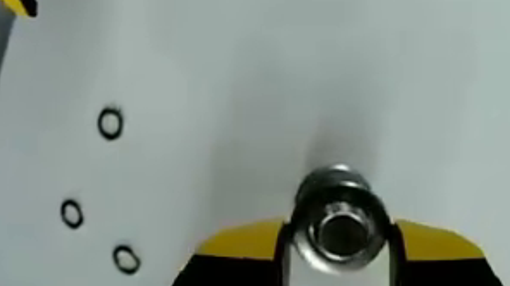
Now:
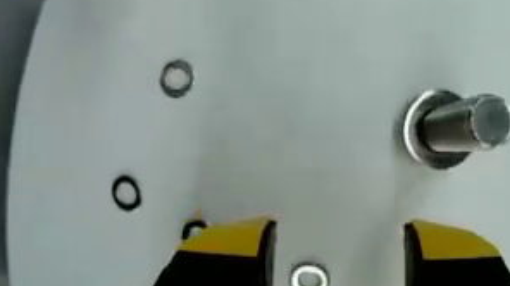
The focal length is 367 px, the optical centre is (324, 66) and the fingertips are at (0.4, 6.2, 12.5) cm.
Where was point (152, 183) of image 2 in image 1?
[92, 206]
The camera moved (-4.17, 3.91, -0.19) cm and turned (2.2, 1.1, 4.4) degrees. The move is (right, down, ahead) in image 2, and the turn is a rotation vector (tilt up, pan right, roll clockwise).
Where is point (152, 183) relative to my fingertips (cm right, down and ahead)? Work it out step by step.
Same point in image 1: (92, 206)
Lens distortion: too large to triangulate
Depth by eye ≈ 16.2 cm
Right of the camera ≈ -8.6 cm
Down from the camera ≈ 5.9 cm
Offset = (right, down, depth) - fingertips = (-8.6, 5.9, 16.2) - (0.4, 6.2, 12.5) = (-9.0, -0.3, 3.7) cm
Would closing now pinch that exact spot? no
